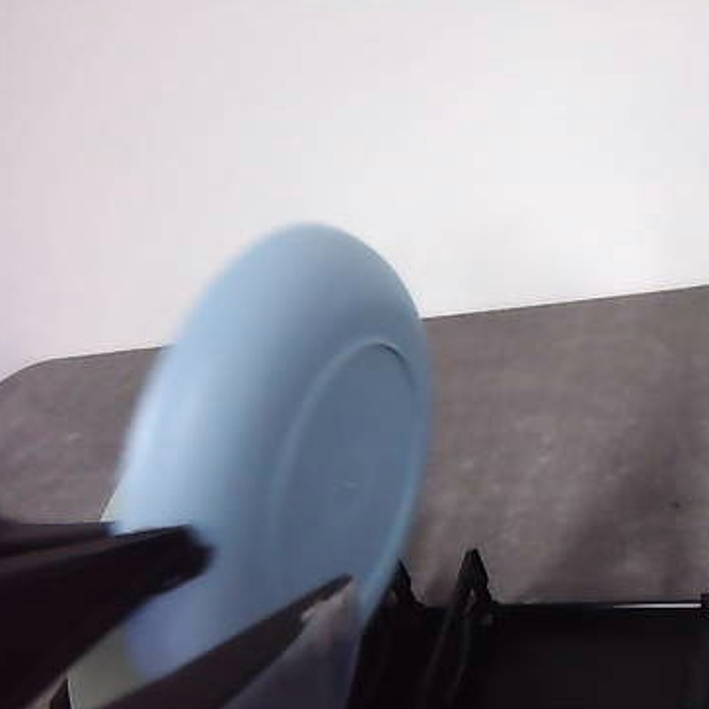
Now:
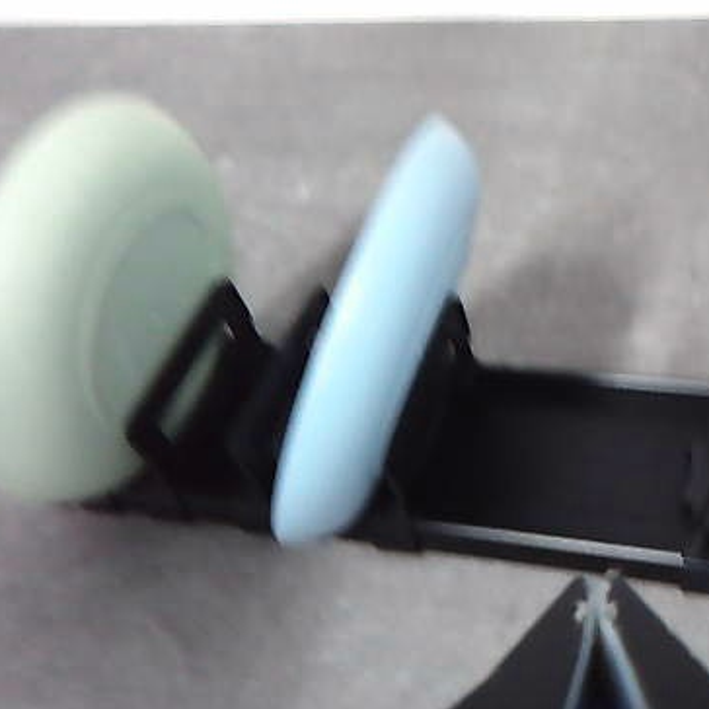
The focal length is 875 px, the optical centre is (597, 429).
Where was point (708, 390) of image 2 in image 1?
[695, 605]
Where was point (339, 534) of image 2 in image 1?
out of view
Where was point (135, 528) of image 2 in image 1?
out of view
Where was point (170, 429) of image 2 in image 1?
hidden
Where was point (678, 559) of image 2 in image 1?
out of view
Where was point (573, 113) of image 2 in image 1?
[562, 381]
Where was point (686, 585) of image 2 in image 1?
out of view
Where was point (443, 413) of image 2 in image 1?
[469, 654]
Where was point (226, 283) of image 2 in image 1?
hidden
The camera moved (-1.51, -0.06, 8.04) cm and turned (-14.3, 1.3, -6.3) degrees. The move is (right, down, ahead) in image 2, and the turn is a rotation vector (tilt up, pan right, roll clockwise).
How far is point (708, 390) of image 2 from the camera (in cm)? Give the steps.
In image 1: (695, 605)
Lens distortion: small
Corrected for the turn = (695, 605) rotated by (14.3, -1.3, 6.3) degrees = (666, 393)
Parallax in x = 666 − 708 = -42 px
Pixels from centre = 666 − 597 = 69 px
Depth = (focal length × move right − pixels from centre × move ahead) / parallax = (875 × (-1.51) − 69 × 8.04) / (-42) = (-1321.25 − 554.76) / (-42) = -1876.01 / (-42) = 44.7 cm
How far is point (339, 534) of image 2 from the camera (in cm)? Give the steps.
In image 1: out of view, so can't triangulate
Depth by eye ≈ 45.1 cm
